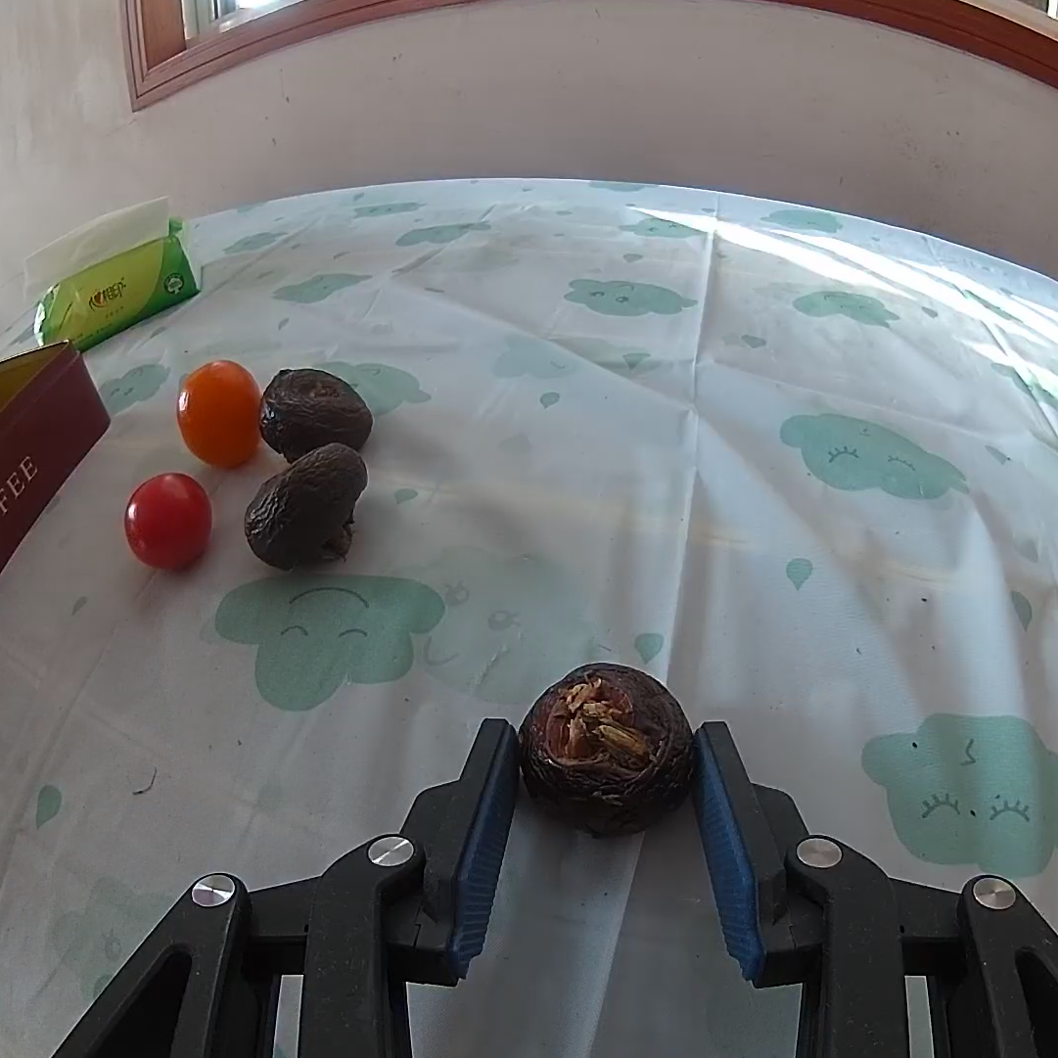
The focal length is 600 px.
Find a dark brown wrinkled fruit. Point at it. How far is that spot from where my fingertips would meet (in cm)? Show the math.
Where the fingertips would meet: at (604, 747), depth ≈ 12.9 cm
Dark brown wrinkled fruit: at (606, 742), depth ≈ 10.8 cm
Ahead = object depth - fingertip depth = 10.8 - 12.9 = -2.1 cm
Right of the fingertips ≈ 0.0 cm
Down from the fingertips ≈ -0.7 cm
Straight-line distance = sqrt(ahead^2 + right^2 + down^2) = sqrt((-2.1)^2 + 0.0^2 + (-0.7)^2) = 2.2 cm
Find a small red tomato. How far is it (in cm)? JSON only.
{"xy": [170, 508], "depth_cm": 14.7}
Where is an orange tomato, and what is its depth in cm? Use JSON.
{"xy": [219, 397], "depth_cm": 17.2}
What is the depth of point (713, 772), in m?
0.101
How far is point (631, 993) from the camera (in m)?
0.094
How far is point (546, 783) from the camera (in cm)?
10.9
